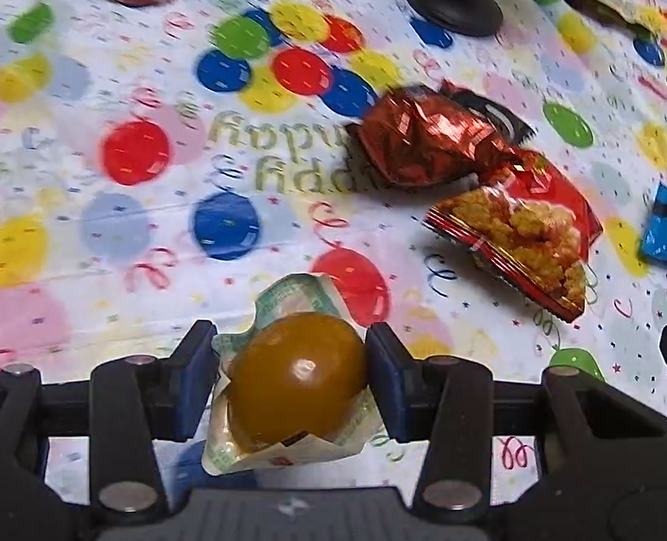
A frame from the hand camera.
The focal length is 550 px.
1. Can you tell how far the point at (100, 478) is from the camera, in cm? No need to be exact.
6 centimeters
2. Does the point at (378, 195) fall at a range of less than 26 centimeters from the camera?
no
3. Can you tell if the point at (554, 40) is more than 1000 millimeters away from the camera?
no
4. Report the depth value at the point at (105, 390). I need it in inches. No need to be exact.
3 inches
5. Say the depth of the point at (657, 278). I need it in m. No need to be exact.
0.35 meters
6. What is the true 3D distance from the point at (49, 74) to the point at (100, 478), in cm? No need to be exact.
34 centimeters
